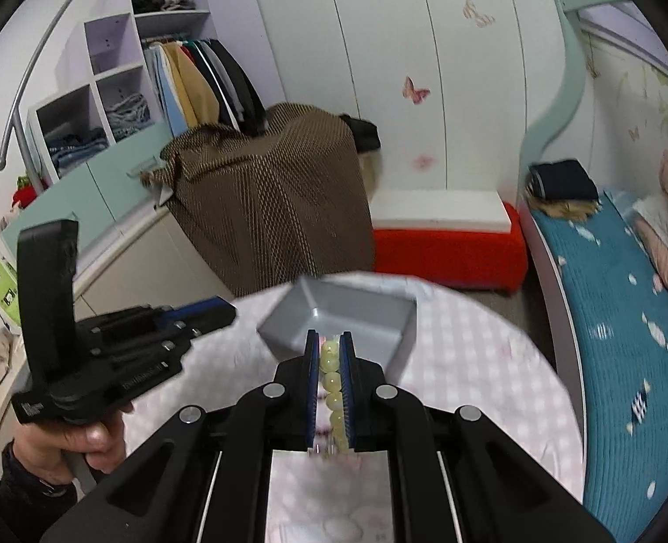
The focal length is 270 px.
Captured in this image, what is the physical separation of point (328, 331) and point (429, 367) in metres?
0.131

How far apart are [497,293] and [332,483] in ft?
4.013

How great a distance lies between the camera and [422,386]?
25.1 centimetres

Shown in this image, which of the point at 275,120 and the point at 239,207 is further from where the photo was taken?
the point at 275,120

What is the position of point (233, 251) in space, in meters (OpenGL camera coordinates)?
(-0.342, 0.067, -0.884)

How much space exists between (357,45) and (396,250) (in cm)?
94.5

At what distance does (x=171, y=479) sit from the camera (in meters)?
0.038

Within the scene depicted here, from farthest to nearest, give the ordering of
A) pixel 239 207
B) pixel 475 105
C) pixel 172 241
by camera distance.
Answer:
pixel 475 105 > pixel 172 241 > pixel 239 207

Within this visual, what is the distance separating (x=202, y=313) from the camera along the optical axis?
0.173 m

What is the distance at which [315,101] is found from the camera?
44.10 inches

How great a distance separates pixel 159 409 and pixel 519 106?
1.481 metres

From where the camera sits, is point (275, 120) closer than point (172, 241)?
No

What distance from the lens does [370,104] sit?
1.063m

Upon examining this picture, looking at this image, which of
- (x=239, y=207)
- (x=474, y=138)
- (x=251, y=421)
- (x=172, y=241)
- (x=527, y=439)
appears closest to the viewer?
(x=251, y=421)

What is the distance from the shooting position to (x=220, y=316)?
18.1 cm

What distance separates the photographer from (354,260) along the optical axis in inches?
39.40

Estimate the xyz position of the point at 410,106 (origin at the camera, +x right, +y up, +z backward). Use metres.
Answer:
(0.344, 0.731, -1.016)

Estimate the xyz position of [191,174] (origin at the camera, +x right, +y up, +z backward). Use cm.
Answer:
(-43.3, 29.6, -70.9)

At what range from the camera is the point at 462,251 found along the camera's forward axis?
1020mm

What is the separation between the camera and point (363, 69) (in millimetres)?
952

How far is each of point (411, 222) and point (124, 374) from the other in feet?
3.585

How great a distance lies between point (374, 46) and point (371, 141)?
0.458 metres

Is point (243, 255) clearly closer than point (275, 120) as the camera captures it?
Yes
